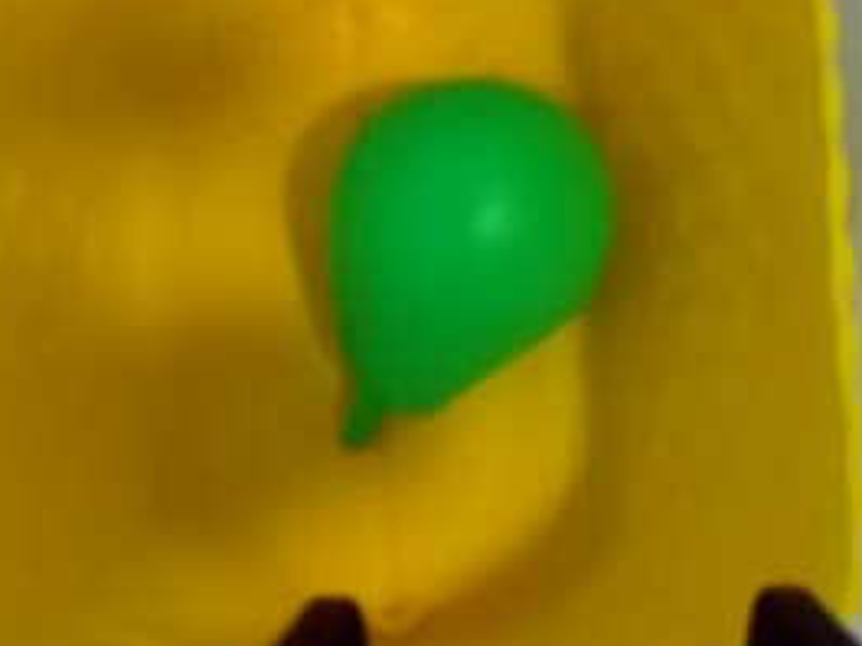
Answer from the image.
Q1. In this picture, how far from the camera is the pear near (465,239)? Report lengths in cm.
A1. 27.3 centimetres

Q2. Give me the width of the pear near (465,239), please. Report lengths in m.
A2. 0.065 metres

